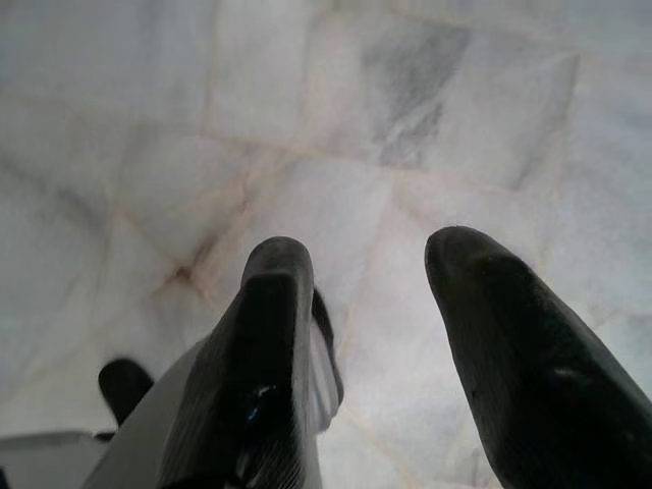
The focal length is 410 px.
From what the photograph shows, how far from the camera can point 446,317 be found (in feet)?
0.297

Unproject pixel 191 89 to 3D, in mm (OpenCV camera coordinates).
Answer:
(-216, -239, 658)

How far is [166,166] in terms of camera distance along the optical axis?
64.8 cm

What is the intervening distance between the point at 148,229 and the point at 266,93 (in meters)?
0.285

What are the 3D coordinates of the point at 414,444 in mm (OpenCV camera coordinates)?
(135, 316, 630)

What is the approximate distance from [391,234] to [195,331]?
1.114 ft

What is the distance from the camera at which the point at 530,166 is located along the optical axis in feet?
2.148

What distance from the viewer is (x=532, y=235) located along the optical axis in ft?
2.128

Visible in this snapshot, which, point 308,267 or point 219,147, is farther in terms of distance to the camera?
point 219,147

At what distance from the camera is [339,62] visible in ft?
2.175

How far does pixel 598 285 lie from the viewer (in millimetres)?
646

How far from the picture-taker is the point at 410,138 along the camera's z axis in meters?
0.656

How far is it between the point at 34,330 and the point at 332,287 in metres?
0.460

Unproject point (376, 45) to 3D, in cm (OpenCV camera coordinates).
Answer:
(8.1, -31.3, 66.5)

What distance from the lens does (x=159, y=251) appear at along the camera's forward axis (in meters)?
0.639

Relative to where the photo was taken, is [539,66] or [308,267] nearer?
[308,267]

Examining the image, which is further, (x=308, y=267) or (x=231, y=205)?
(x=231, y=205)

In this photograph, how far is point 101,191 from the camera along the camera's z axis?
641 millimetres

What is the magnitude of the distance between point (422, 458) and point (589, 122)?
59.4 centimetres

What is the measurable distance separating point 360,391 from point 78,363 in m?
0.432

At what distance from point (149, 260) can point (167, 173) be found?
0.138 meters
